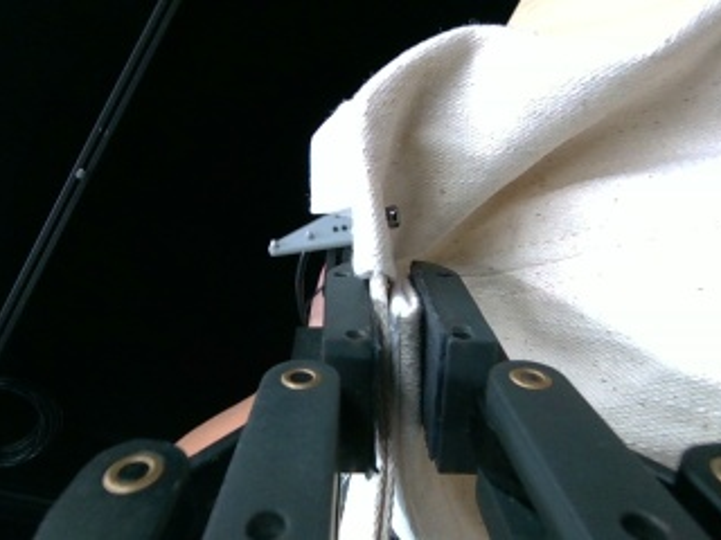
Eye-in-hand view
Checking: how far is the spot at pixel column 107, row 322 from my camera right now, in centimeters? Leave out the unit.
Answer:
119.8
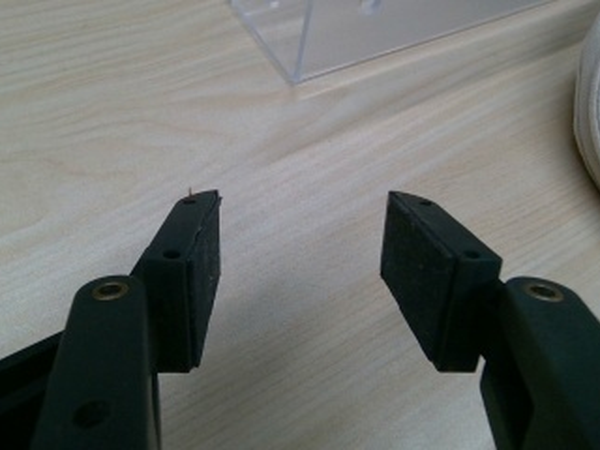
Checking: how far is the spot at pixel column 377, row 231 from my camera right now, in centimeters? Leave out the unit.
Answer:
15.0
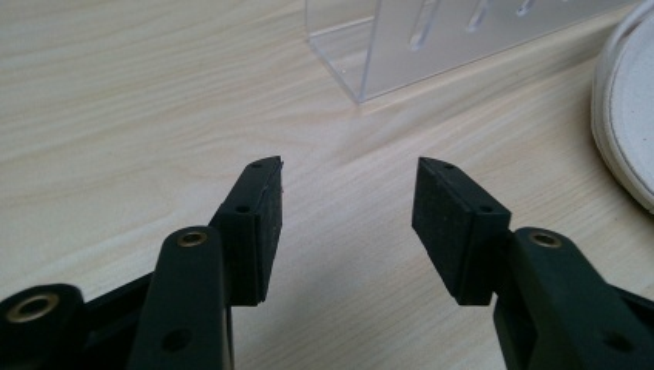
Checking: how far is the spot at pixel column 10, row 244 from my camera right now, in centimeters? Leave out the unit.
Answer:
13.7
